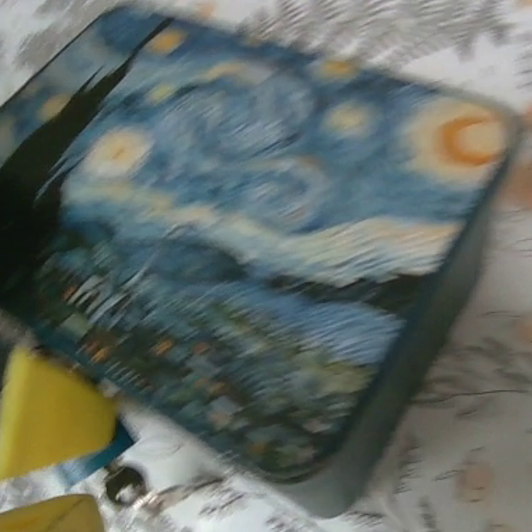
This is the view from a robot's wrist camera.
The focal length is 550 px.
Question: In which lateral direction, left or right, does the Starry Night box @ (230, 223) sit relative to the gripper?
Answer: Left, as far as I can tell.

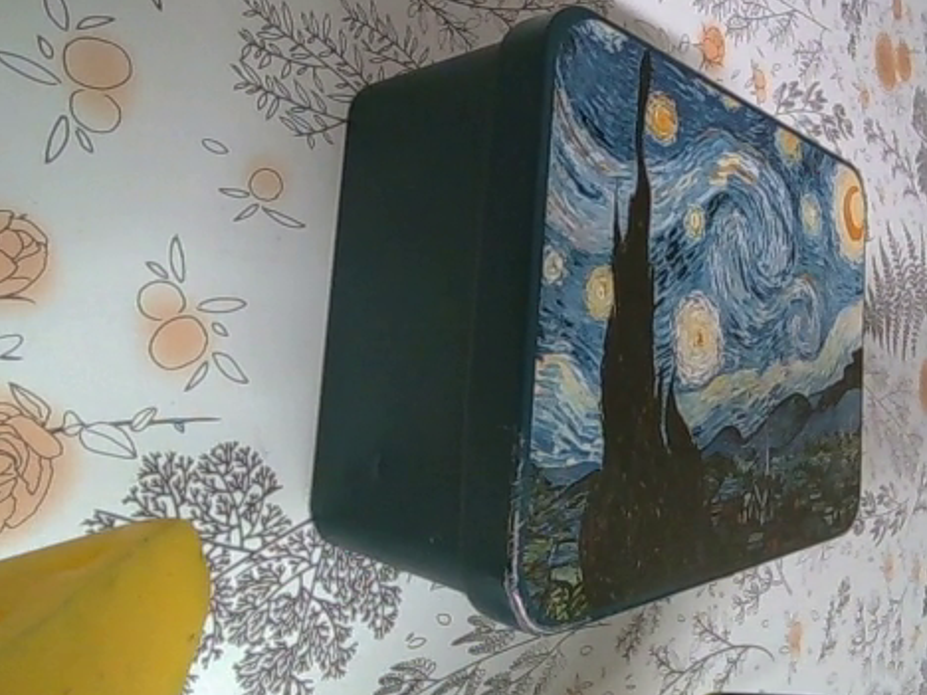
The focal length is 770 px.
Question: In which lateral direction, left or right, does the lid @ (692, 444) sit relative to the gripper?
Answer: Right, as far as I can tell.

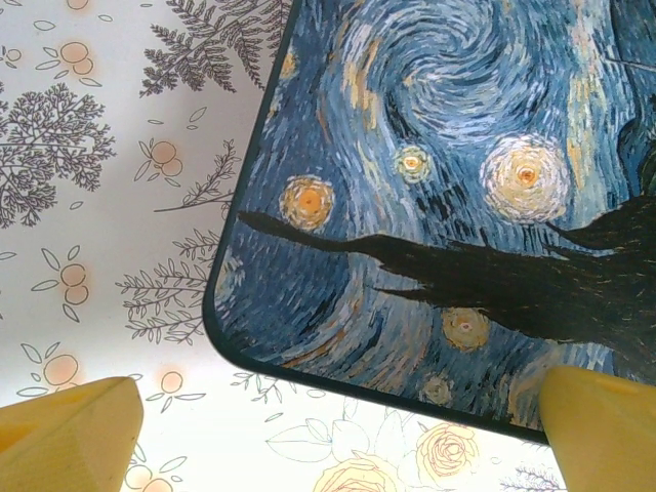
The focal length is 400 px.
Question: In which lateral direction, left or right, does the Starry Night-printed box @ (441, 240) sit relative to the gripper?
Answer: Right, as far as I can tell.

